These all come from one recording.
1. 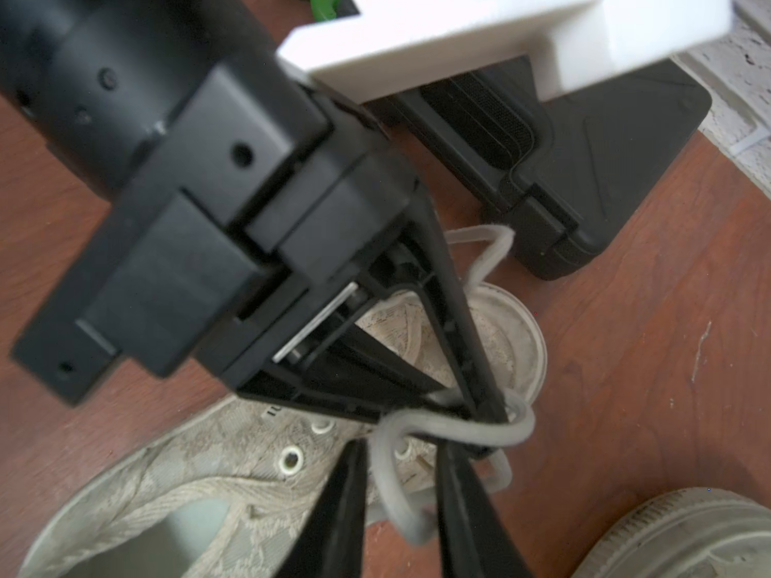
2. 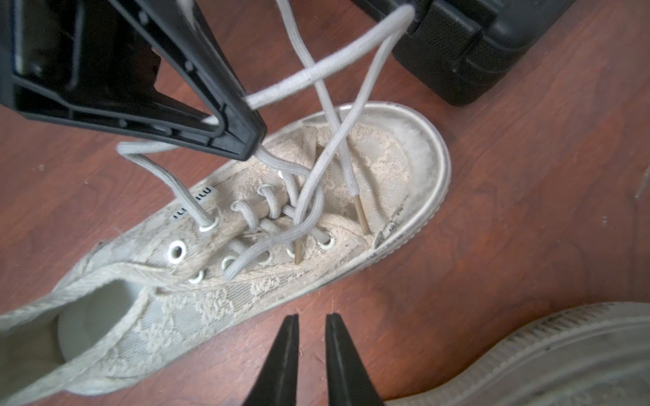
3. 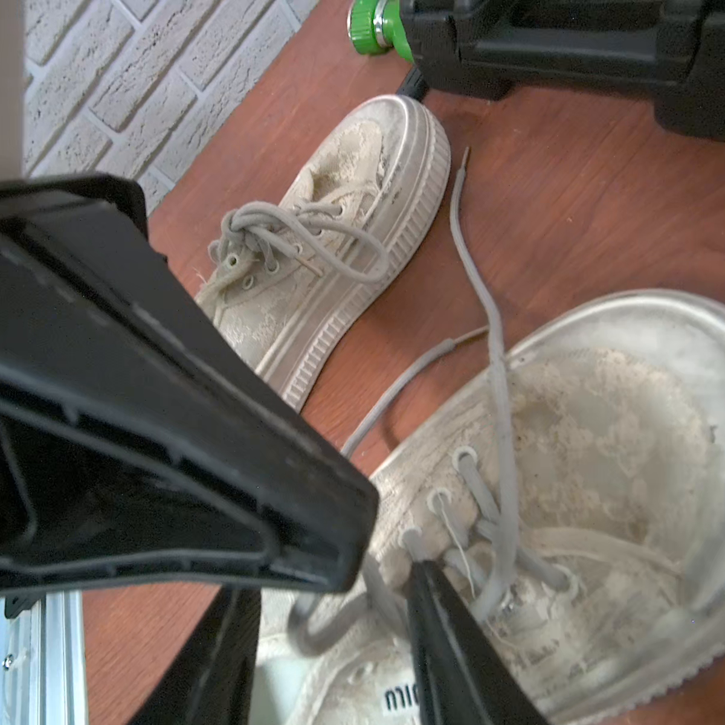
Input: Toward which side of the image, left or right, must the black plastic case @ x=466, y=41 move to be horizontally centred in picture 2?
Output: left
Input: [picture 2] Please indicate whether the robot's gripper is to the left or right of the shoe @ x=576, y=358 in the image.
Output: left
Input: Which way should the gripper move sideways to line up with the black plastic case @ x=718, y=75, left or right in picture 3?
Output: right
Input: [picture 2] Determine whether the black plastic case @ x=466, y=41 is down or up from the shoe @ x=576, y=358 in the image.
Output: up
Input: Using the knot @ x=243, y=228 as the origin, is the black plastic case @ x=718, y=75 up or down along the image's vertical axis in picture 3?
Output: up
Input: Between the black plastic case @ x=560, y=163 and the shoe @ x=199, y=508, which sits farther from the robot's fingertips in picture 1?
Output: black plastic case
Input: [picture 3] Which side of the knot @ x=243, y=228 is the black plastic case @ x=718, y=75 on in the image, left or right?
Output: right
